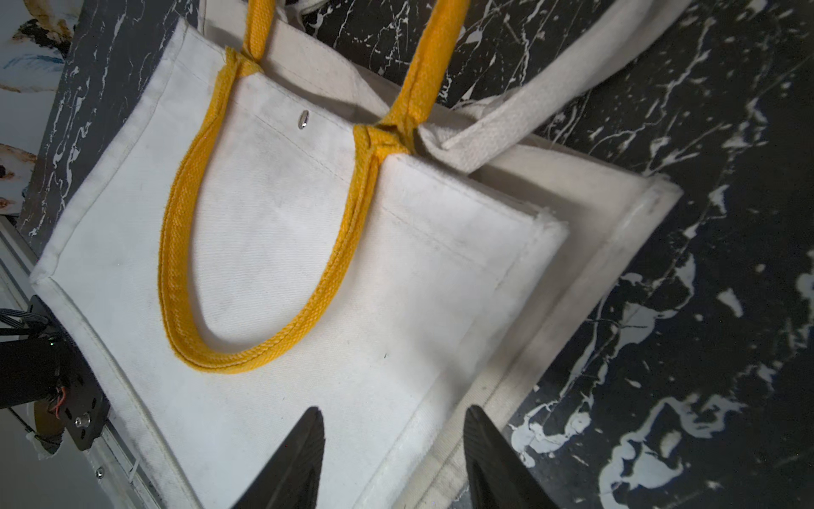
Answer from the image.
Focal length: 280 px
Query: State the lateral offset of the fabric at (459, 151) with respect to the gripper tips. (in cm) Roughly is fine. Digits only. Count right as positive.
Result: 3
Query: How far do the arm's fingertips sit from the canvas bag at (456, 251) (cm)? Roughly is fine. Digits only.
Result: 7
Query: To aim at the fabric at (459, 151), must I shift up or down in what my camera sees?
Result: up
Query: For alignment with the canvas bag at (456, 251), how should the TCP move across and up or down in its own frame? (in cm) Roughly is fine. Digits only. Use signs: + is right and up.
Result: (3, 4)
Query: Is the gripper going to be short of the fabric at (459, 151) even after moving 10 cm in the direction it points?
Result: no
